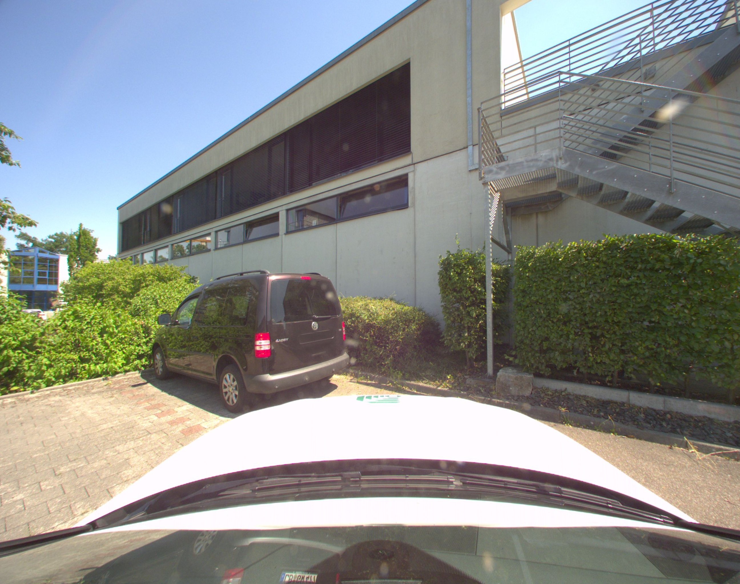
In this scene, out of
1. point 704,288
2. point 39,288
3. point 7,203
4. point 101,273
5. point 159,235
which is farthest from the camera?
point 39,288

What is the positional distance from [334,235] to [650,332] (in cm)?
792

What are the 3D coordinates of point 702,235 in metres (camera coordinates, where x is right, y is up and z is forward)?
(3.67, 0.61, 3.11)

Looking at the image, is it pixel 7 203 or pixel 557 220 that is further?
pixel 7 203

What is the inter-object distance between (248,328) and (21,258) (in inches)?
280

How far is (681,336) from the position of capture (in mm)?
3055

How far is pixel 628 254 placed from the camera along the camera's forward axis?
3268 mm

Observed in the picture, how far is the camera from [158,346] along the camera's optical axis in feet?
17.9

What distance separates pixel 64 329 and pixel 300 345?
524 cm

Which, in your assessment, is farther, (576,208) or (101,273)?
(101,273)

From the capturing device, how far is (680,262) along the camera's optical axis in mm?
3037

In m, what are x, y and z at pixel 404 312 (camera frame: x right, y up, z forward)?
(0.57, -0.44, 5.40)

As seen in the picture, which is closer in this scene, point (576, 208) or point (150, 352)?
point (576, 208)

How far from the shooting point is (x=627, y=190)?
11.0 feet

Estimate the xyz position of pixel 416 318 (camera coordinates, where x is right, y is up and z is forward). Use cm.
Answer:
(81, -56, 549)

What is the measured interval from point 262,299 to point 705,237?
5.11 meters

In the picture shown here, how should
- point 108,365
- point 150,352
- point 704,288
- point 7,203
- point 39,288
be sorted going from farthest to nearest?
point 39,288, point 7,203, point 150,352, point 108,365, point 704,288

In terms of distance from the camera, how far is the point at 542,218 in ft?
19.2

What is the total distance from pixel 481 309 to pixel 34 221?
35.3 ft

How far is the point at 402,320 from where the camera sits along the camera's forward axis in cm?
529

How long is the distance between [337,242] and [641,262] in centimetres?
750

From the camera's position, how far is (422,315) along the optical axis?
5.54m

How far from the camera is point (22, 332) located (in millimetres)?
4581
